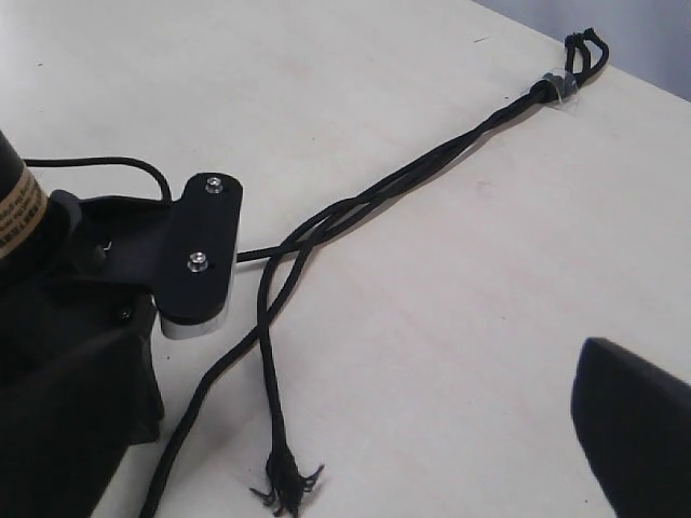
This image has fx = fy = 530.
What's the 3D distance the spot at (679, 56) to the spot at (274, 79)? [meters] No need to be exact. Format: JSON
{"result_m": 0.51}
What's the 3D distance the spot at (443, 349) to the spot at (160, 194)? [meters] No need to be exact. Format: JSON
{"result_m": 0.25}
What's the 3D distance the spot at (100, 62) to the spot at (231, 43)? [meters] No need to be exact. Format: JSON
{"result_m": 0.13}
Which lies at the greater depth: the spot at (679, 56) or the spot at (160, 194)? Format: JSON
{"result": "spot at (679, 56)"}
depth from camera for the spot at (100, 62)
[meters] No need to be exact. Format: JSON
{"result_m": 0.53}
Tell me the distance from the viewpoint to the spot at (443, 349). [meters] No need to be exact. Format: JSON
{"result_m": 0.35}
